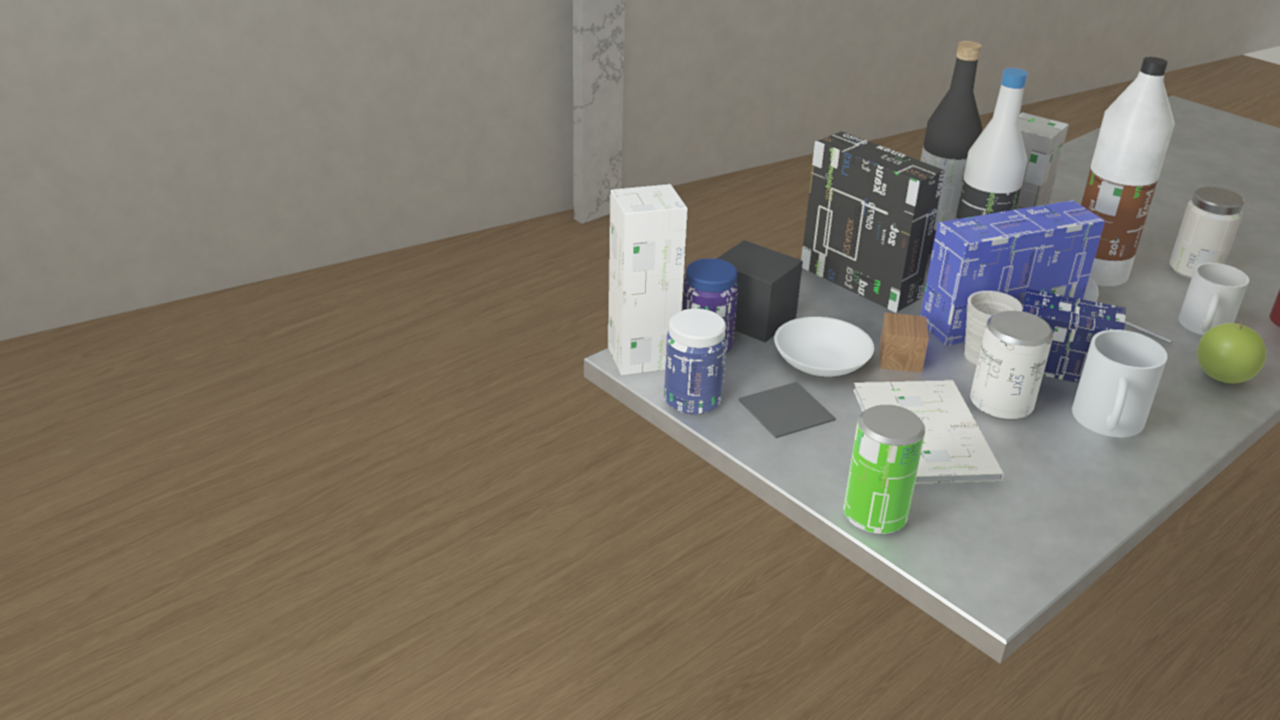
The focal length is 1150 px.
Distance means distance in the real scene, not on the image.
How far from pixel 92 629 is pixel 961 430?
5.726ft

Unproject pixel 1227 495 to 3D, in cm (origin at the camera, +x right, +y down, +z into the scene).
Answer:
(135.5, 31.3, 266.3)

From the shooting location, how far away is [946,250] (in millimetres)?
1446

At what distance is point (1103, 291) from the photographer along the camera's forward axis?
1.617 metres

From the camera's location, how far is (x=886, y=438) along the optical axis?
3.659 ft

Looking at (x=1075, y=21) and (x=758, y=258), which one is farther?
(x=1075, y=21)

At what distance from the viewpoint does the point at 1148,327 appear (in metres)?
1.539

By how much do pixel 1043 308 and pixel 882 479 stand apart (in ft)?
1.363

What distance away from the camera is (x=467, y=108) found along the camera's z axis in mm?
3432

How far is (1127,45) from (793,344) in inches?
162.08

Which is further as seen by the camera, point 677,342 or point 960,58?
point 960,58

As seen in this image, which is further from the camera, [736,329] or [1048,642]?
[1048,642]

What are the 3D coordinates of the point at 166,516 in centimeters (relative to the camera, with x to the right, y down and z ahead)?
(-102.6, 33.9, 250.2)

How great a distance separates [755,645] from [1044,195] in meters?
1.043

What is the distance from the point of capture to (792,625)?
7.502ft

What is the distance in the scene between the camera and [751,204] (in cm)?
387.8

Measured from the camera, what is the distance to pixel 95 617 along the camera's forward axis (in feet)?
7.390

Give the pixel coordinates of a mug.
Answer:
(1117, 386)
